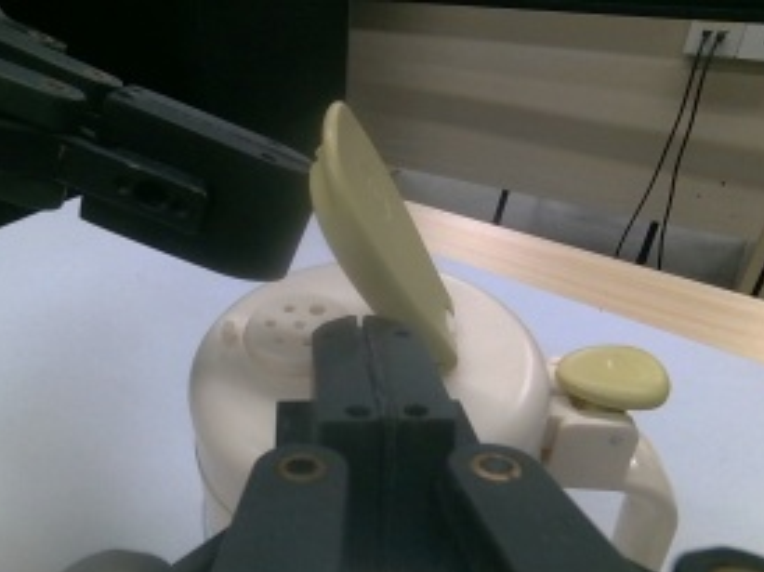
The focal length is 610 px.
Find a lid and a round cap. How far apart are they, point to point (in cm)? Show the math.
Lid: pixel (274, 358), depth ≈ 11.0 cm
Round cap: pixel (612, 378), depth ≈ 12.4 cm
Offset across the image ≈ 6.9 cm
Depth offset = 12.4 − 11.0 = 1.4 cm
Distance = √(offset across the image² + depth offset²) = √(6.9² + 1.4²) = 7.0 cm
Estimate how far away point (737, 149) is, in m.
1.182
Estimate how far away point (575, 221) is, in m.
1.525
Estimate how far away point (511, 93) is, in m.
1.416
